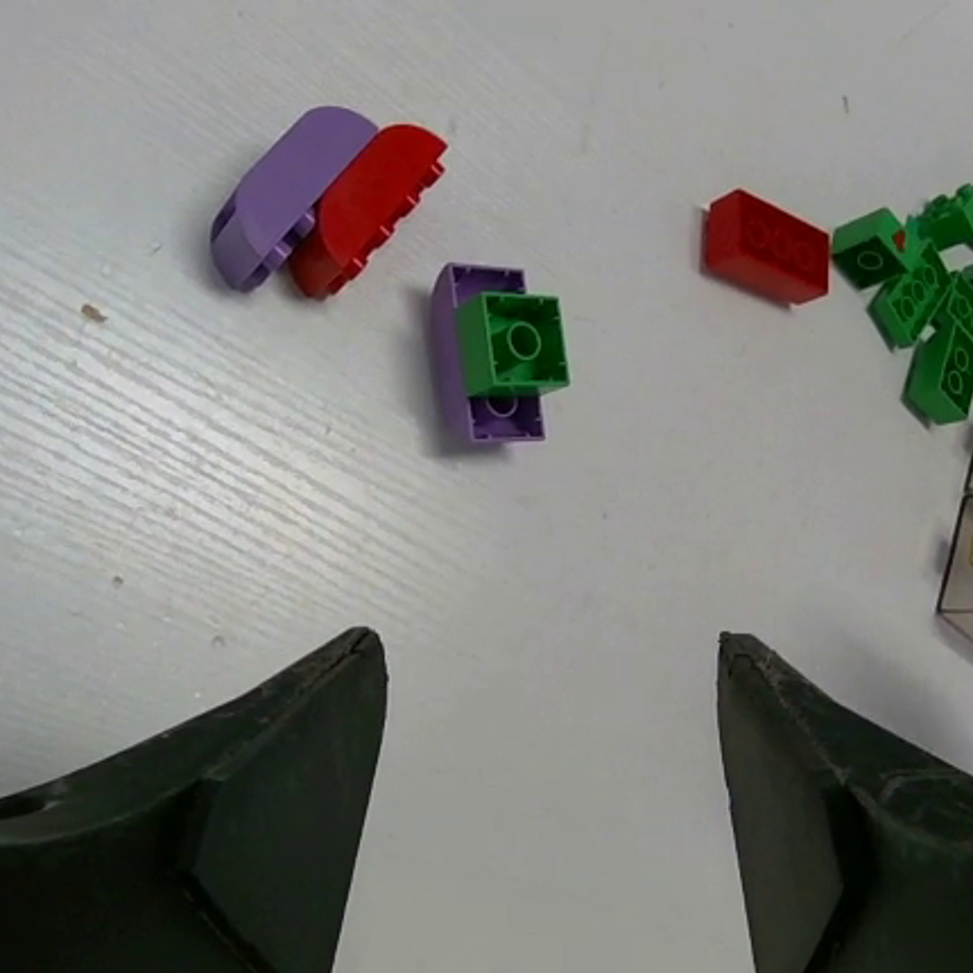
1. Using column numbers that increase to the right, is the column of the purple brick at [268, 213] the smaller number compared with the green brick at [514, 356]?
Yes
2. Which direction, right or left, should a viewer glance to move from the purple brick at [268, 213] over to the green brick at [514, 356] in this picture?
Right
